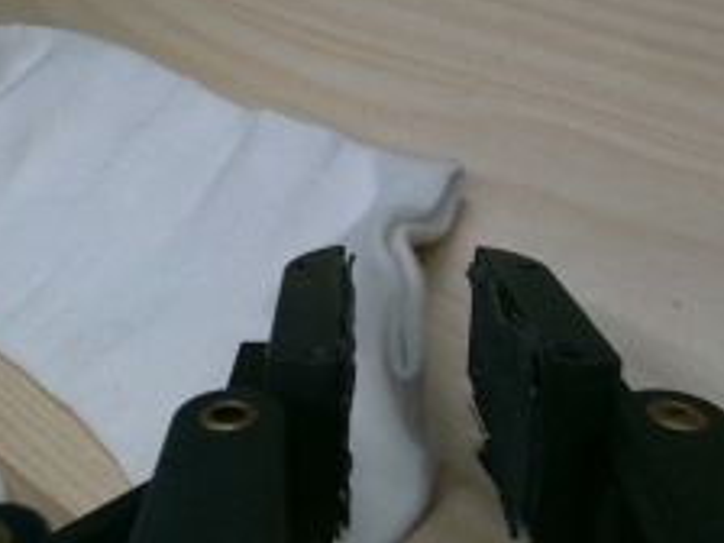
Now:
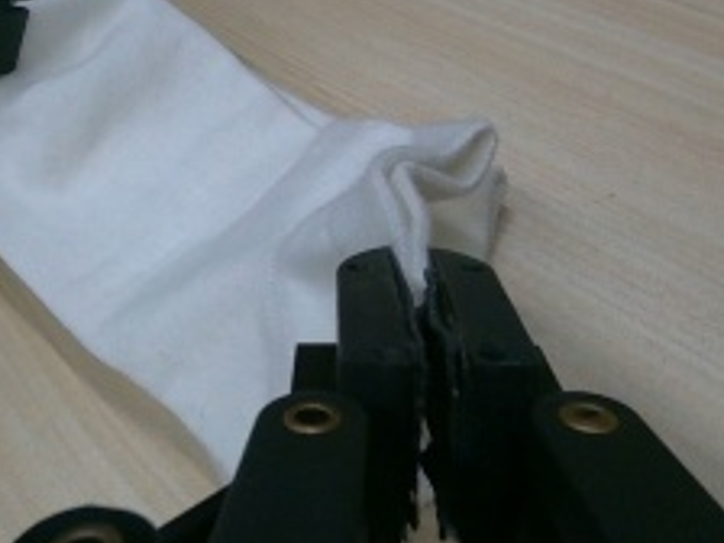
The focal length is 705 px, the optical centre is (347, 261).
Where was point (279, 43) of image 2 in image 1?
out of view
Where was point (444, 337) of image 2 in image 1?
on the gripper
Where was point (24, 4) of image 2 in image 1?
moved
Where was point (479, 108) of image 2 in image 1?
hidden
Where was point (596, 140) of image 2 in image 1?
hidden
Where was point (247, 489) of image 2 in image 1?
on the gripper
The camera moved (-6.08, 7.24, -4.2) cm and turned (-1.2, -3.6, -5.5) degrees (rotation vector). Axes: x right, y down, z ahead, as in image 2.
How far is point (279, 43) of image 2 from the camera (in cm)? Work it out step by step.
Match in image 1: out of view, so can't triangulate
Estimated depth ~ 21.3 cm
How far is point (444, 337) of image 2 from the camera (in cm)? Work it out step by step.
Match in image 1: it moves with the camera, so can't triangulate
Estimated depth ~ 8.5 cm
